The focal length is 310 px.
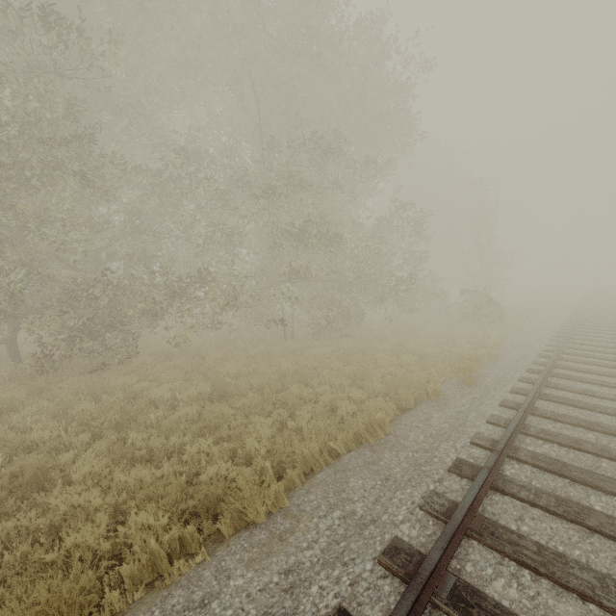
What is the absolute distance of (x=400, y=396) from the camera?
7.64 metres

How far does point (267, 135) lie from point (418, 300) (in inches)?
429

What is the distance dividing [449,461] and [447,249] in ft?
95.9

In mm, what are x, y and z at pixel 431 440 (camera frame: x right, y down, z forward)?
(2301, 2462, 5730)

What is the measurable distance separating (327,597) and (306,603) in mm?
204

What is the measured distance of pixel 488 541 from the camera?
133 inches

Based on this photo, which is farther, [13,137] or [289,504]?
[13,137]

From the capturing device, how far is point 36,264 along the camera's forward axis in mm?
9727

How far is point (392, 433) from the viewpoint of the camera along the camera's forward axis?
19.6 ft

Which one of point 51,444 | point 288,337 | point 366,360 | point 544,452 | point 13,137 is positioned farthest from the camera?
point 288,337

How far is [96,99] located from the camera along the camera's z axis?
38.3 feet

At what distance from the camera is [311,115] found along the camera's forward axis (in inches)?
600

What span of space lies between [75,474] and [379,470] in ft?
17.0

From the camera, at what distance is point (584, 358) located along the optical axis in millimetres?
10062

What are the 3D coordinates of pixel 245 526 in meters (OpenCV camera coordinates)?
(-0.84, 2.96, 4.19)

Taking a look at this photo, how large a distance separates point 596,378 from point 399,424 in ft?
20.3

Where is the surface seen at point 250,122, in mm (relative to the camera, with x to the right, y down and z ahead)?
(-2777, -8986, 14938)

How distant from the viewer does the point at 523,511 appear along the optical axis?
3.86 m

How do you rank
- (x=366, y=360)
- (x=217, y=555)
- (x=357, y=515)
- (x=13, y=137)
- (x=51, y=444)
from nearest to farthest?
(x=217, y=555) → (x=357, y=515) → (x=51, y=444) → (x=13, y=137) → (x=366, y=360)

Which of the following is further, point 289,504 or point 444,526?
point 289,504

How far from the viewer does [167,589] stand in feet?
10.5

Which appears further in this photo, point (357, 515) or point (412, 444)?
point (412, 444)

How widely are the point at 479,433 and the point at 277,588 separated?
13.9 ft
